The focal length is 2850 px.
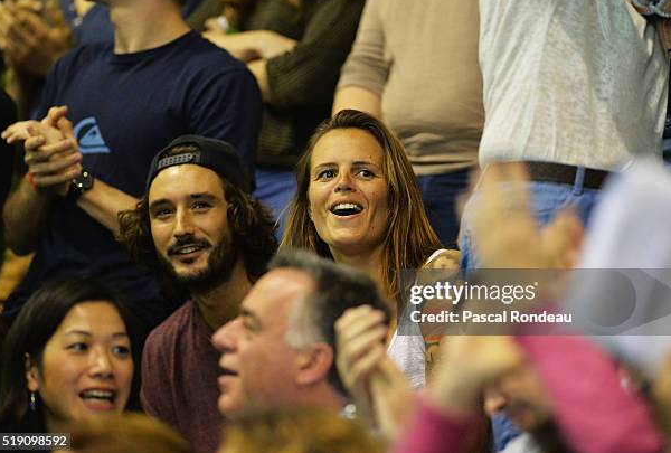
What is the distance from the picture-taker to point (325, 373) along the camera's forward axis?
16.8 feet

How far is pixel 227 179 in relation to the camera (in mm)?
8117

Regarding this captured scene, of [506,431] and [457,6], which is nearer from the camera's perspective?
[506,431]

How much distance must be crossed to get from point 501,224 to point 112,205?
461 cm

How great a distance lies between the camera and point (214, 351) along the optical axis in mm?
7793

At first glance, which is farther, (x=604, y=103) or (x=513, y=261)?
(x=604, y=103)

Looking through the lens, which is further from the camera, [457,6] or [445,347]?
[457,6]

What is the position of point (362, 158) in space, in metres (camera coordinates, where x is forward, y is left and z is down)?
(7.57, -0.07, -0.18)

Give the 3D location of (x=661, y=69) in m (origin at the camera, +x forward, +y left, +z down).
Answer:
(5.96, -0.68, -0.33)

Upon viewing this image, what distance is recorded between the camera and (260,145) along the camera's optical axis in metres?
9.53

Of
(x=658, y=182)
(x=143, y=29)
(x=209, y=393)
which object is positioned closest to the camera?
(x=658, y=182)

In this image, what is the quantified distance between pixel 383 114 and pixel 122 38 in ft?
4.28

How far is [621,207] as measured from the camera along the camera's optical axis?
4012 mm

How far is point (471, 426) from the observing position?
160 inches

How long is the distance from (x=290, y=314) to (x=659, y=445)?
4.22 feet

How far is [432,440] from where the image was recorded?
396 centimetres

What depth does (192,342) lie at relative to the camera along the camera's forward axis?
7820mm

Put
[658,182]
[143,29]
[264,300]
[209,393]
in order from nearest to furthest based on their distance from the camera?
[658,182] → [264,300] → [209,393] → [143,29]

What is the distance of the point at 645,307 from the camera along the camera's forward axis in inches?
198

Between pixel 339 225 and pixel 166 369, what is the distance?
2.45ft

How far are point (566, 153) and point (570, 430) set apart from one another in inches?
63.1

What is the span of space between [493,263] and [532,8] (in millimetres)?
1681

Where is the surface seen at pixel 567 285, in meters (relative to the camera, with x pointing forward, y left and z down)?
(4.34, -0.35, 0.09)
